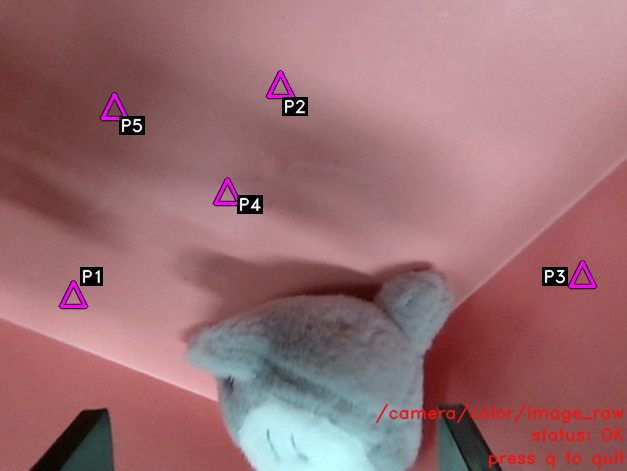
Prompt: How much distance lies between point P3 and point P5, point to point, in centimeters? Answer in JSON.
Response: {"estimate_cm": 17.9}

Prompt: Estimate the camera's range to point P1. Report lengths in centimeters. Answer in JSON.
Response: {"estimate_cm": 25.5}

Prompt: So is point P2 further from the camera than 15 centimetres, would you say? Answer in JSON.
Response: {"estimate": true}

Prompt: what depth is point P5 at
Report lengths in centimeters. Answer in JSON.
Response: {"estimate_cm": 19.4}

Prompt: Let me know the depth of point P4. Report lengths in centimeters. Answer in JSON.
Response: {"estimate_cm": 21.6}

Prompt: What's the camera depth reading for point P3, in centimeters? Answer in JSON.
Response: {"estimate_cm": 20.1}

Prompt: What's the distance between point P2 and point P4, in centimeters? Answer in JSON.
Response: {"estimate_cm": 5.0}

